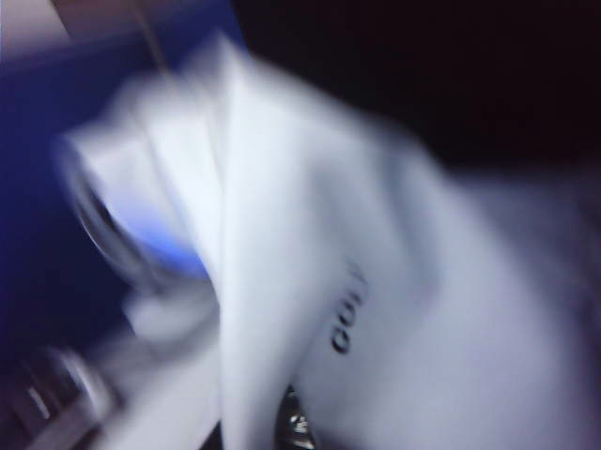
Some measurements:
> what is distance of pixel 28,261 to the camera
60.6 cm
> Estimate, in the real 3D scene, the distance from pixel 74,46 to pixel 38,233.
28.1 cm
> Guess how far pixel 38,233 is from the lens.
61.3 cm
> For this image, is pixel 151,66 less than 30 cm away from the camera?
No
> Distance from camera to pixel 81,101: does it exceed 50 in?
No
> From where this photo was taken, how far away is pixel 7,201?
57.9 cm
